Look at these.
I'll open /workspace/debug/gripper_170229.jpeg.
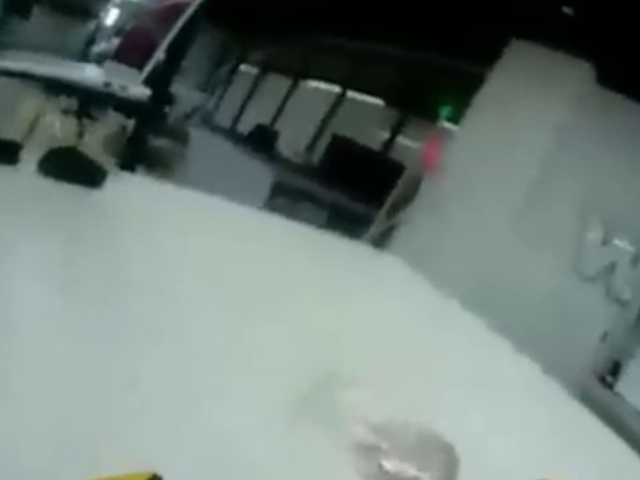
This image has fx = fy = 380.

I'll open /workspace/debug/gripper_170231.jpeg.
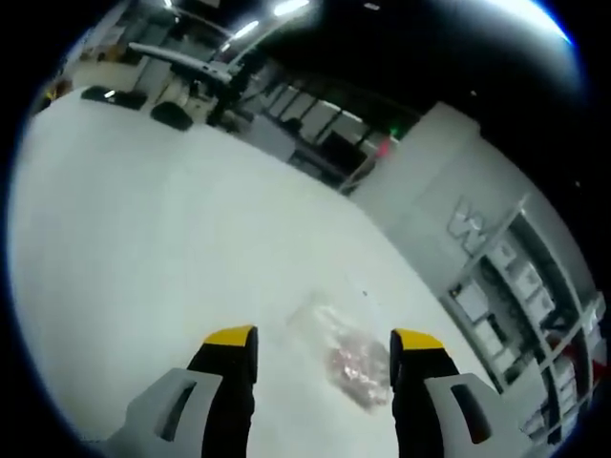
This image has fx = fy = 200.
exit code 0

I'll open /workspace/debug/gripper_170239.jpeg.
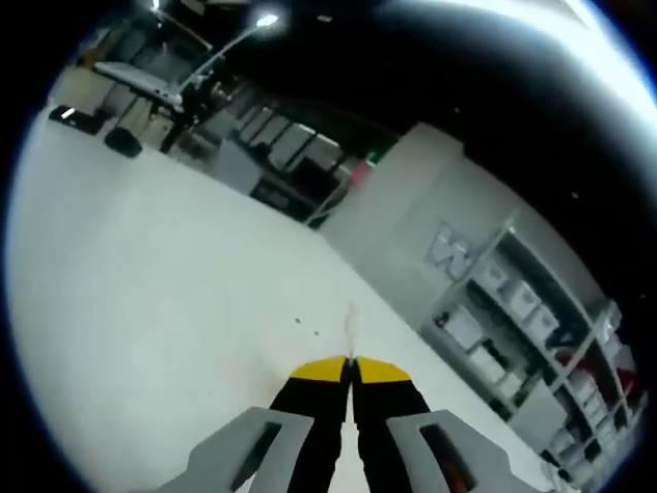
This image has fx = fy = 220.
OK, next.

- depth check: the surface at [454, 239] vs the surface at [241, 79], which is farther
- the surface at [241, 79]
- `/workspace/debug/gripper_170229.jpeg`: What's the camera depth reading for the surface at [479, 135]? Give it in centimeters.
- 266 centimetres
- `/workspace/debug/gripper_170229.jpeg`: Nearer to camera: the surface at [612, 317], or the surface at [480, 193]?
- the surface at [612, 317]
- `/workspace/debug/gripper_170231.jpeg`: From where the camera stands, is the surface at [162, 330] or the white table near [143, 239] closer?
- the surface at [162, 330]
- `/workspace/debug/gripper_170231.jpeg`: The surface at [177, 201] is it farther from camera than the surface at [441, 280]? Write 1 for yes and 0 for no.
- 0
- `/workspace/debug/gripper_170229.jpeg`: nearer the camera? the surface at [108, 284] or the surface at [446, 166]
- the surface at [108, 284]
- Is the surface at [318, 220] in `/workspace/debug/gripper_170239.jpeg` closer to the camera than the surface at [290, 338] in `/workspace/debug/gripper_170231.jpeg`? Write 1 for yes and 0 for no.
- 0
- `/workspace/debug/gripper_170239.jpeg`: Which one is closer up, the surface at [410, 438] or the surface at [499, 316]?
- the surface at [410, 438]
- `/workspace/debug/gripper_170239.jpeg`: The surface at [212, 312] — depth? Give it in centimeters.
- 20 centimetres
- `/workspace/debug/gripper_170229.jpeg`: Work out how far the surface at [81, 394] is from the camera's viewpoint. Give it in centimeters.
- 16 centimetres
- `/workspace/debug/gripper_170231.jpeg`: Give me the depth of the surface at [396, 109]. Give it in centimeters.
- 300 centimetres
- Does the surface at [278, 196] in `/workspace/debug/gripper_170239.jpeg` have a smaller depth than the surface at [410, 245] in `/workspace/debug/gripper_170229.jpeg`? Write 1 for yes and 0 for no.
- 1
